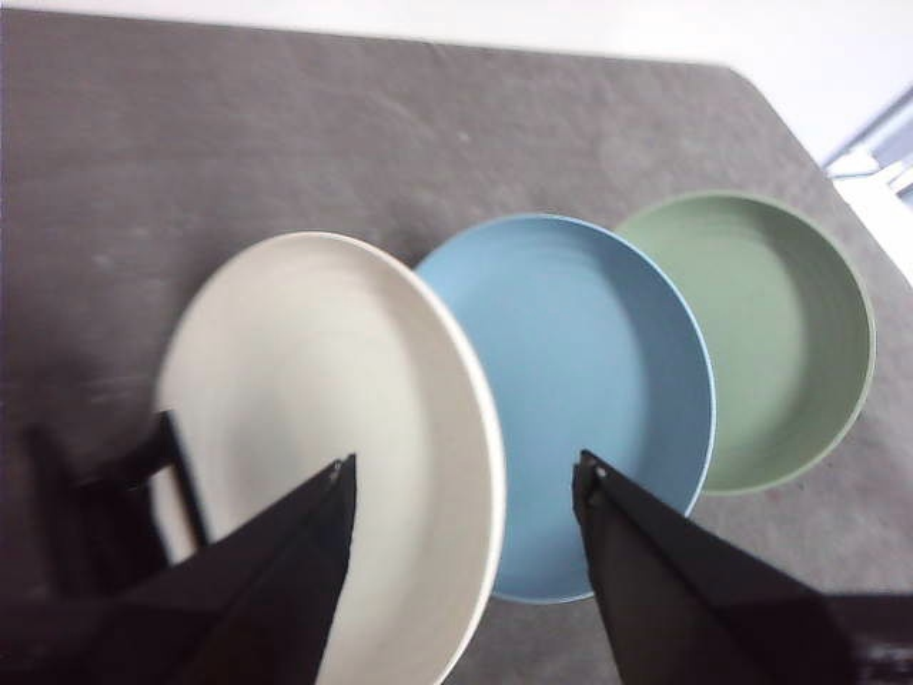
The yellow plate @ x=315, y=387 lies roughly 0.177 meters from the fingertips.
